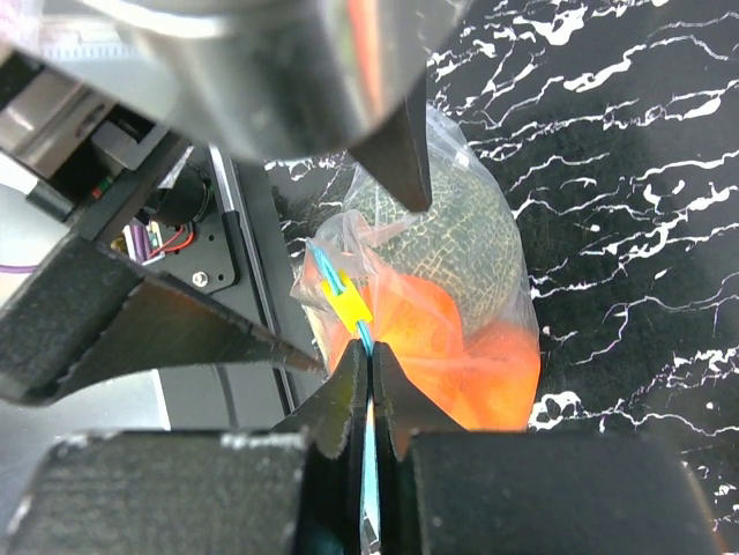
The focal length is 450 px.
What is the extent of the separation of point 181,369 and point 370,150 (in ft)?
1.178

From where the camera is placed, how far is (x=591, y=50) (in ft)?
1.218

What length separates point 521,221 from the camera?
375 mm

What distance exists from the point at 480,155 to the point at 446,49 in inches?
4.10

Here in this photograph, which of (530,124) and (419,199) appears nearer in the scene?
(419,199)

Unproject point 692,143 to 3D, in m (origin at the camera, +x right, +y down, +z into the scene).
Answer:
(0.248, -0.108, 0.348)

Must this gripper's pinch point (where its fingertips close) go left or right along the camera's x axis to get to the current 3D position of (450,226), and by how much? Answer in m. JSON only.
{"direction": "right", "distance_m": 0.043}

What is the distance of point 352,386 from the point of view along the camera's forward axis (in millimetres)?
96

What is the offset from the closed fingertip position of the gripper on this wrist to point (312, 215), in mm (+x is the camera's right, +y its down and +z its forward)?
(-56, -81, 272)

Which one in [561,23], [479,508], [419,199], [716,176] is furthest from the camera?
[561,23]

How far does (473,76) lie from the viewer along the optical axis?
0.393 m

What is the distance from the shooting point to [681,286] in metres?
0.343

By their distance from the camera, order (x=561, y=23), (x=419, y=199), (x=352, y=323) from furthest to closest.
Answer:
(x=561, y=23) > (x=419, y=199) > (x=352, y=323)

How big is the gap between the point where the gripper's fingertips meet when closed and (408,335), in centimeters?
4.0

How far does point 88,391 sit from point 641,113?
57.8 cm

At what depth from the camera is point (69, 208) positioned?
12.4 cm

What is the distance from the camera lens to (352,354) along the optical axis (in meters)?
0.118

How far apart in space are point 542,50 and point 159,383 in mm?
466

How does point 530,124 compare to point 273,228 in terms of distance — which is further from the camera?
point 273,228

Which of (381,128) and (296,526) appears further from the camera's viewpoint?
(381,128)

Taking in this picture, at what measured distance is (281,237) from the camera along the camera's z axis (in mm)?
429

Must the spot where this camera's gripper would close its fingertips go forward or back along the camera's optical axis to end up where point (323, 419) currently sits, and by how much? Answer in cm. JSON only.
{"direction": "back", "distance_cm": 7.1}

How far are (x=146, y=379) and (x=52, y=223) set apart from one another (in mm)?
210

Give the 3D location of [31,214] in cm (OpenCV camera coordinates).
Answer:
(-38.4, -7.6, 50.1)

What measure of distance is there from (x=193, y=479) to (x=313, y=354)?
1.270ft

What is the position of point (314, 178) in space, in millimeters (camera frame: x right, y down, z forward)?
(-56, -97, 424)

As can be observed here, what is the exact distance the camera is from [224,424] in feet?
1.389
